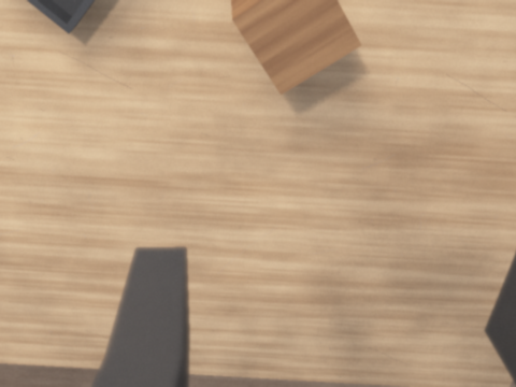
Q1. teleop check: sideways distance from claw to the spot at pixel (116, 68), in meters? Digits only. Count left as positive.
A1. 0.078

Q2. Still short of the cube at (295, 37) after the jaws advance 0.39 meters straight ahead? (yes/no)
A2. No

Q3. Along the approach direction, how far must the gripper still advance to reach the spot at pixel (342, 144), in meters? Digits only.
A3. 0.225

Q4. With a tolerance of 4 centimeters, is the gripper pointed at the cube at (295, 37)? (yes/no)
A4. Yes

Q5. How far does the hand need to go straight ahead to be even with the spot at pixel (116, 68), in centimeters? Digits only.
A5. 23.2

